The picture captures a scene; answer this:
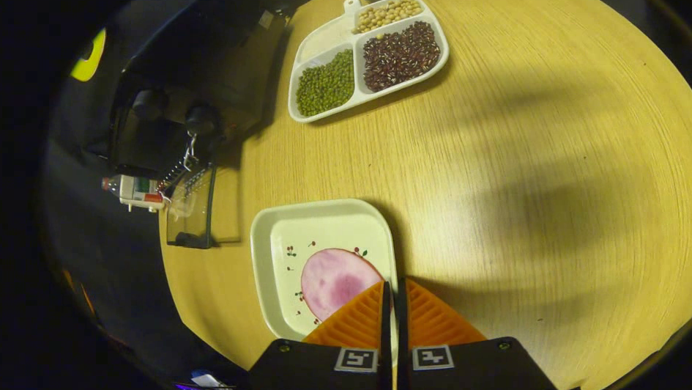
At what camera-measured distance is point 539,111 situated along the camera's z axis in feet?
0.32

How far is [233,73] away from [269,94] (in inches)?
3.05

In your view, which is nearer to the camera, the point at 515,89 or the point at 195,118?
the point at 515,89

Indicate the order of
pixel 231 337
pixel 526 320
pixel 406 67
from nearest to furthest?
pixel 526 320, pixel 406 67, pixel 231 337

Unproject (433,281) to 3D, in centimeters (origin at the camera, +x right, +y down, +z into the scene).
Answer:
(5.1, 6.1, 12.9)

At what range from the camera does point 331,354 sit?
0.07 metres

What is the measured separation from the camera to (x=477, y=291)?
0.11m

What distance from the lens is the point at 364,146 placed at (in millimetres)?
170

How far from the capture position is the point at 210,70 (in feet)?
0.57

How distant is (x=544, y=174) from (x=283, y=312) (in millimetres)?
242

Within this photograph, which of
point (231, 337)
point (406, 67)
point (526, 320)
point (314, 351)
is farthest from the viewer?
point (231, 337)

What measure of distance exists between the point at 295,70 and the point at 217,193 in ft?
0.75

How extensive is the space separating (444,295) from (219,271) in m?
0.33

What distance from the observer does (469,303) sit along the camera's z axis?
11.3cm

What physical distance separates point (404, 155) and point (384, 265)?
84 mm

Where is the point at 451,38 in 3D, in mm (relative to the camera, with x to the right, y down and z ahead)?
(77, -143, 134)

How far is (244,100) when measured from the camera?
8.38 inches

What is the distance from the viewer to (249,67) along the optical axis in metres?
0.22

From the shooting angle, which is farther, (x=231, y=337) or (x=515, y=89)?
(x=231, y=337)

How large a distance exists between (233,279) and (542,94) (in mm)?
391

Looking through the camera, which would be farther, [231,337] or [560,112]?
[231,337]

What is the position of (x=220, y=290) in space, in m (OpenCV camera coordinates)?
(-0.212, 0.172, 0.312)

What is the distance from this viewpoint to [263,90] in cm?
23.6
